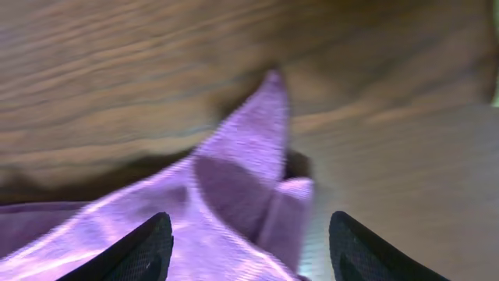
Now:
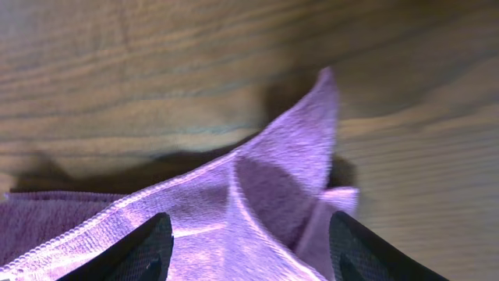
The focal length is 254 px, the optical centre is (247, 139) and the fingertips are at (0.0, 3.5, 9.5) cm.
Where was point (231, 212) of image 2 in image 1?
[193, 209]
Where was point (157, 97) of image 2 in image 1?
[123, 105]
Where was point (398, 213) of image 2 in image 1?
[351, 200]
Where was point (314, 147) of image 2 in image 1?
[266, 143]
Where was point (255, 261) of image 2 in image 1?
[214, 250]
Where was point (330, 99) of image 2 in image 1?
[278, 98]
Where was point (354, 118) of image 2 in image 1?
[303, 114]
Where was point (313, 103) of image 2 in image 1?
[263, 103]
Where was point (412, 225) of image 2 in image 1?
[364, 209]
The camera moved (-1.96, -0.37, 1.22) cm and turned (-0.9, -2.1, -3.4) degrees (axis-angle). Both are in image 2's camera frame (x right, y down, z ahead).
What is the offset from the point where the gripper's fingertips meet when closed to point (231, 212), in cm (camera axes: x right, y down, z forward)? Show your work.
Match in image 1: (193, 209)
Lens distortion: small
Corrected for the turn = (193, 209) rotated by (0.9, 2.1, 3.4) degrees = (199, 201)
Parallax in x = 199 - 231 = -32 px
Pixels from centre = 199 - 247 = -48 px
Depth = (focal length · move right - pixels from centre · move ahead) / parallax = (254 · (-1.96) - (-48) · 1.22) / (-32) = (-497.84 - (-58.56)) / (-32) = -439.28 / (-32) = 13.7 cm
Right of the camera = (x - centre x) · depth / focal length = (231 - 247) · 13.7 / 254 = -0.9 cm
Down from the camera = (y - centre y) · depth / focal length = (212 - 139) · 13.7 / 254 = 3.9 cm
Offset = (right, down, depth) - fingertips = (-0.9, 3.9, 13.7) - (0.0, 3.5, 9.5) = (-0.9, 0.4, 4.2) cm
Would the fingertips close on that exact spot? no
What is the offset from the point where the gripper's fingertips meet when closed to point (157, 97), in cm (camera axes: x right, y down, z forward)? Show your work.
Match in image 1: (123, 105)
Lens distortion: small
Corrected for the turn = (123, 105) rotated by (0.9, 2.1, 3.4) degrees = (136, 95)
Parallax in x = 136 - 157 = -21 px
Pixels from centre = 136 - 247 = -111 px
Depth = (focal length · move right - pixels from centre · move ahead) / parallax = (254 · (-1.96) - (-111) · 1.22) / (-21) = (-497.84 - (-135.42)) / (-21) = -362.42 / (-21) = 17.3 cm
Right of the camera = (x - centre x) · depth / focal length = (157 - 247) · 17.3 / 254 = -6.1 cm
Down from the camera = (y - centre y) · depth / focal length = (97 - 139) · 17.3 / 254 = -2.9 cm
Offset = (right, down, depth) - fingertips = (-6.1, -2.9, 17.3) - (0.0, 3.5, 9.5) = (-6.1, -6.4, 7.8) cm
Would the fingertips close on that exact spot? no
